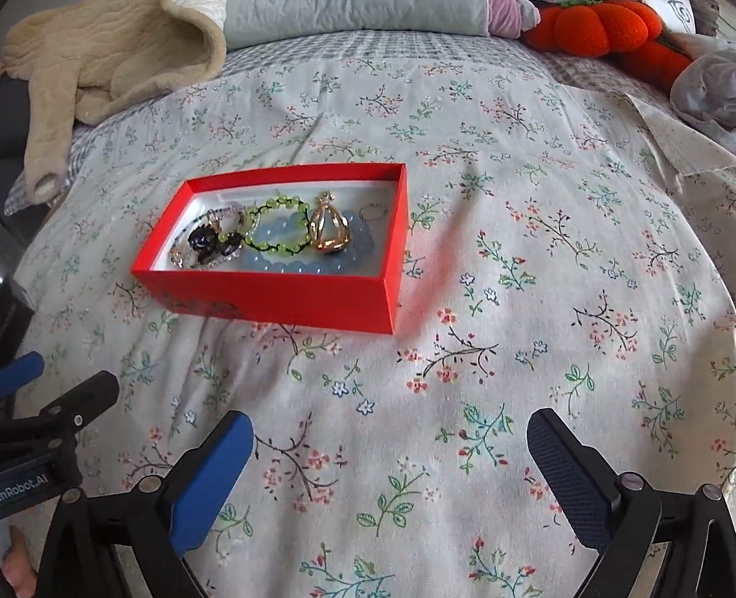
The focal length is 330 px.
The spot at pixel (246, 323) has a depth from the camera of 217 mm.
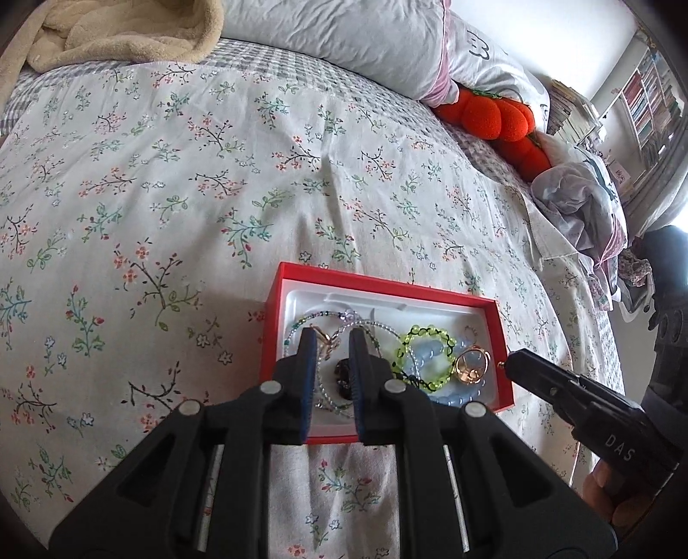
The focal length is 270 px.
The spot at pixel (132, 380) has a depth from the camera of 115 mm.
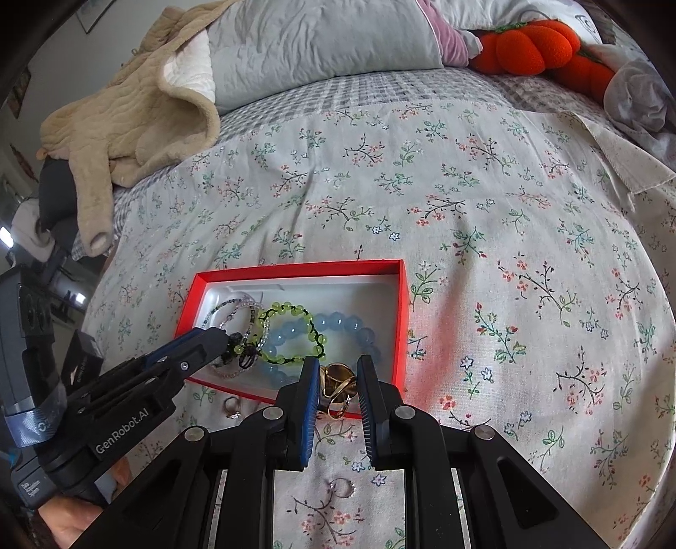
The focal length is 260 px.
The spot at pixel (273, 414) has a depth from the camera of 76 mm.
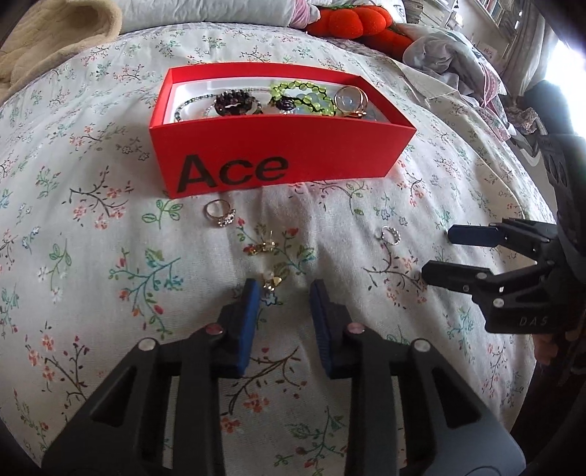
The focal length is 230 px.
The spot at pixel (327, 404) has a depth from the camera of 88 mm.
